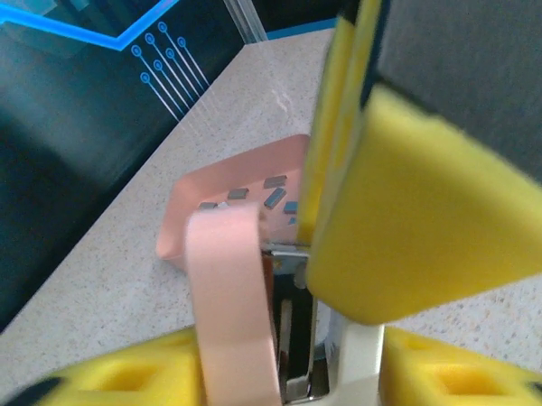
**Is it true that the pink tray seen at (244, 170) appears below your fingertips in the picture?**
No.

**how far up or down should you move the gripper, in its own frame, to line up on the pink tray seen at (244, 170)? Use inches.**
Down 2.9 inches.

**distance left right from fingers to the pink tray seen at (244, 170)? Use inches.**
Left 2.4 inches.

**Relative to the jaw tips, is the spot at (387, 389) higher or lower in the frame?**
Lower.

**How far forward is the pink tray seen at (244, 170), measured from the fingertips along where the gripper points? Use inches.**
13.3 inches.

